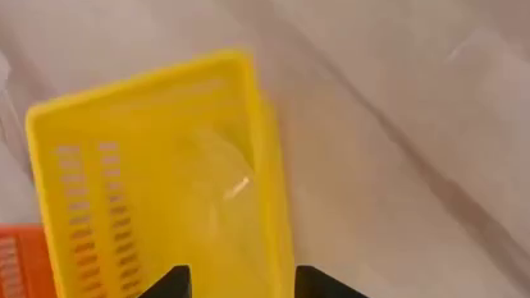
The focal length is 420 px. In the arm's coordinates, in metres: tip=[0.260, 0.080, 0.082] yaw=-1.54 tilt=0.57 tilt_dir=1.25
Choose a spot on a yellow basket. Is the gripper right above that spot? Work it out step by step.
Yellow basket: pixel (163, 195)
Spot straight below the gripper: (339, 219)
Error right in the image ~ -0.092 m
Error up in the image ~ 0.005 m
Image right, in the arm's axes = (cos(yaw), sin(yaw)) = (cos(-1.54), sin(-1.54)) = (0.031, -1.000)
Image up, in the arm's axes = (-sin(yaw), cos(yaw)) = (1.000, 0.031)
Move = error right * image right + error up * image up = -0.092 * (0.031, -1.000) + 0.005 * (1.000, 0.031) = (0.002, 0.092) m
Target = tip + move = (0.260, 0.080) + (0.002, 0.092) = (0.262, 0.172) m
Distance to move = sqrt(0.002**2 + 0.092**2) = 0.092 m
Lined up (within 0.02 m)? 0.092 >= 0.02, so no
